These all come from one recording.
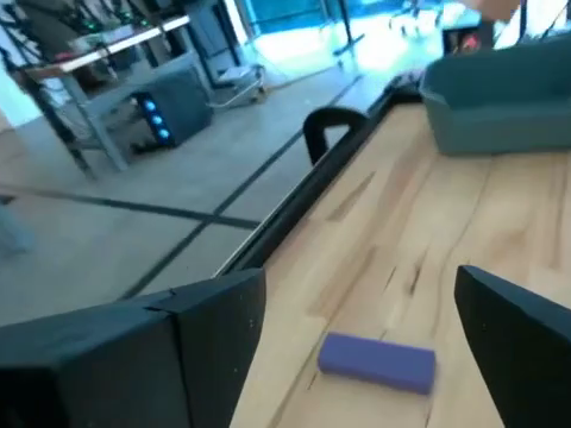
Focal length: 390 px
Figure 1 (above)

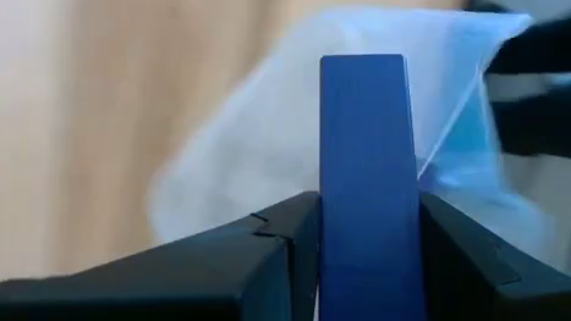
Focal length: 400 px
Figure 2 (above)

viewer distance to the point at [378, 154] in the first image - 49.3 centimetres.
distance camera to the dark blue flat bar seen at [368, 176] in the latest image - 9.7 centimetres.
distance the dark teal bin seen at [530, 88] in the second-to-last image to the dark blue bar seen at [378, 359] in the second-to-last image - 41.0 centimetres.
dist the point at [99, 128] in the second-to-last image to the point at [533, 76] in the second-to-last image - 320.5 centimetres.
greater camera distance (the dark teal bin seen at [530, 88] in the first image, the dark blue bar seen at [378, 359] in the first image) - The dark teal bin.
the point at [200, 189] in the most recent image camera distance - 23.4 centimetres.
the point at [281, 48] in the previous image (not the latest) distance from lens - 469.9 centimetres.
